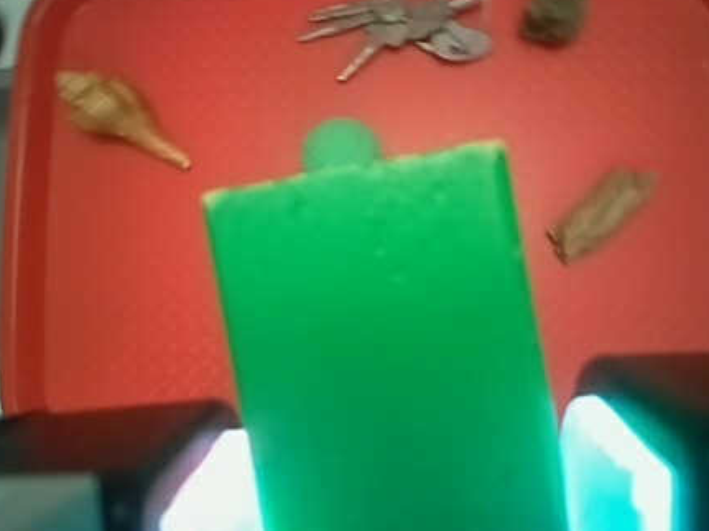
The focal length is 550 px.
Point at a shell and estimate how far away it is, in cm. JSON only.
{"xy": [104, 106], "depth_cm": 26.8}
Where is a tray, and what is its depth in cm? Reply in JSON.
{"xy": [112, 321], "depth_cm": 28.5}
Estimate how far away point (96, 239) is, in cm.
28.8
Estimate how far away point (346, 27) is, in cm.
29.0
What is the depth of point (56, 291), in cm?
28.7
